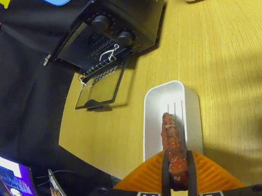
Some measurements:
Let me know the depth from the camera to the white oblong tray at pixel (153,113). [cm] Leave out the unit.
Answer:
22.9
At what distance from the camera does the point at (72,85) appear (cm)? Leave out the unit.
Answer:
86.5
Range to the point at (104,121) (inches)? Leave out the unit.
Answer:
16.3
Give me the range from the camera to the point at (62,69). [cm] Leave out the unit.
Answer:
120.4
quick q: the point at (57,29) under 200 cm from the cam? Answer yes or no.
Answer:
Yes.
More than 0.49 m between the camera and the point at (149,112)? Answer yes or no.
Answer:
No.
